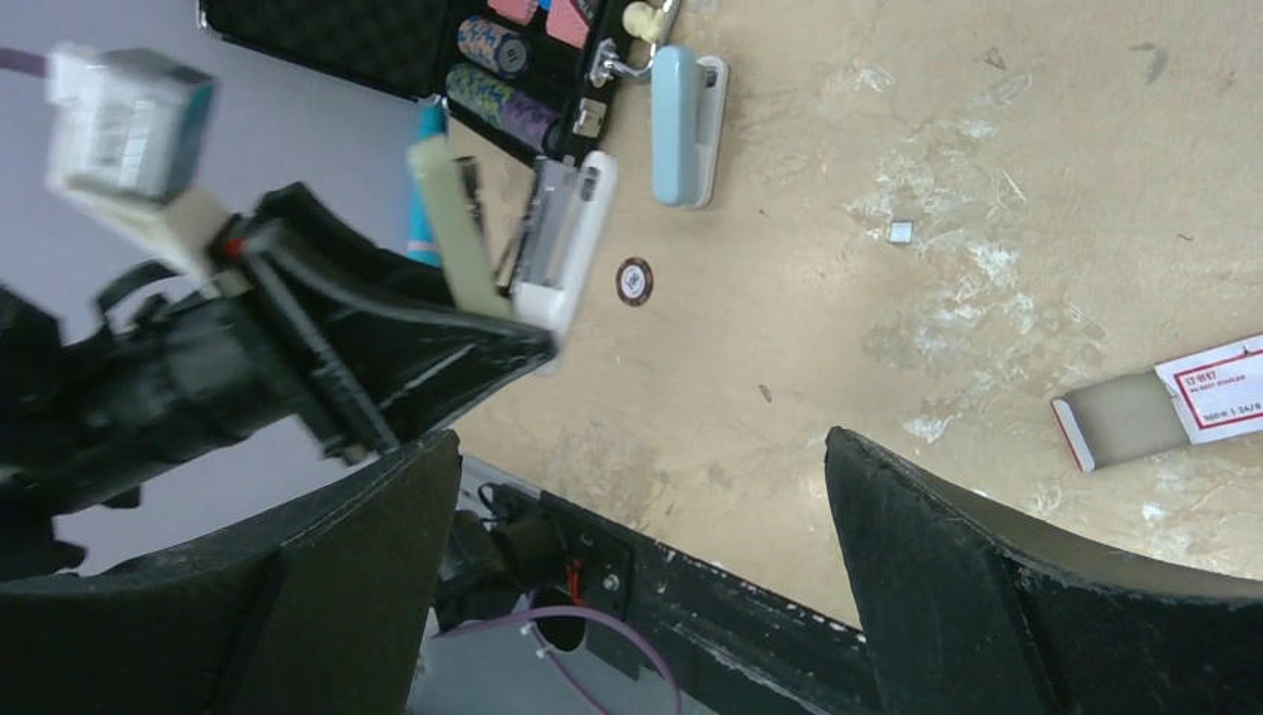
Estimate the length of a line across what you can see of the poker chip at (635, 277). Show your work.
Actual size ≈ 3.9 cm
Opposite edges: (635, 258), (635, 306)
Size in the image = 306 − 258 = 48 px
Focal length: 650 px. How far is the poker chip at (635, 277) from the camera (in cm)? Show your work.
Distance from the camera = focal length × actual size / size in the image = 650 × 3.9 / 48 = 52.8 cm
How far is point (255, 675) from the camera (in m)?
0.07
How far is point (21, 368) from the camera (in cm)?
21.2
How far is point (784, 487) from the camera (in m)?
0.45
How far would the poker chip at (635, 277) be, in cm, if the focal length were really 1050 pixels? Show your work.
Distance from the camera = focal length × actual size / size in the image = 1050 × 3.9 / 48 = 85.3 cm
